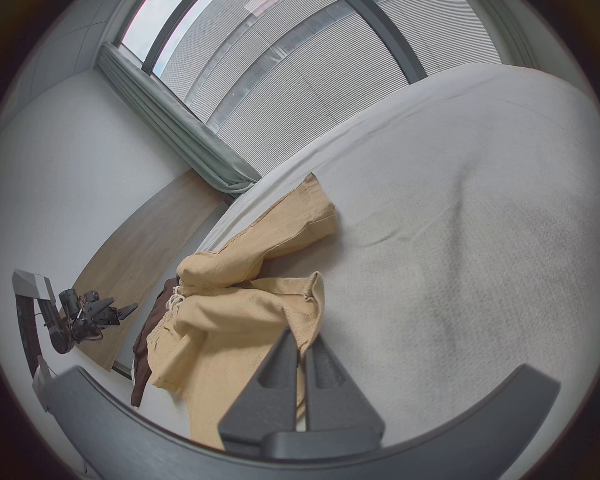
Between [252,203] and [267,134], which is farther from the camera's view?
[267,134]

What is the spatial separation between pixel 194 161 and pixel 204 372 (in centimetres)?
141.1

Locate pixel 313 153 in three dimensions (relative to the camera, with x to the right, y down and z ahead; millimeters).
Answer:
(47, -297, 515)

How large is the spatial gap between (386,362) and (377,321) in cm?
2.3

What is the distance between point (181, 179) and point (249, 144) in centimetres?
59.4

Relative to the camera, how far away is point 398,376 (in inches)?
2.16

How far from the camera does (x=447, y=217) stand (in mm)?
86

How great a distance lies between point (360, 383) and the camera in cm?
6.3

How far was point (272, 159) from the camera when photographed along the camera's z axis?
1156mm

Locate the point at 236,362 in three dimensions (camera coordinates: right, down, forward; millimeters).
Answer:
(-56, 108, 117)

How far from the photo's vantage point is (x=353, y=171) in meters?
0.228

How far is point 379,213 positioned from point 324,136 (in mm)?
785

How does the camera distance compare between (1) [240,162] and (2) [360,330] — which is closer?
(2) [360,330]

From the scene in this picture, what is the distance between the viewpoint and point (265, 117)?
3.097 feet

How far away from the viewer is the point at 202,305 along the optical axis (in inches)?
5.77

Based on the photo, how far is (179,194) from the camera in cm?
99.5

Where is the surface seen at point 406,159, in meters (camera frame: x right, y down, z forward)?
(0.125, -0.095, 0.158)

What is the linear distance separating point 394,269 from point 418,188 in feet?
0.268

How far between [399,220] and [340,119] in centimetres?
110.3

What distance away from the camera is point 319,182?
285 millimetres

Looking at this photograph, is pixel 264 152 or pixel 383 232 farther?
pixel 264 152

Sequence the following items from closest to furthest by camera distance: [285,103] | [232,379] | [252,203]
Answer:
[232,379] < [252,203] < [285,103]

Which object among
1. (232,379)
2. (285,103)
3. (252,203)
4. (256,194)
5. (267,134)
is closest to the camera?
(232,379)
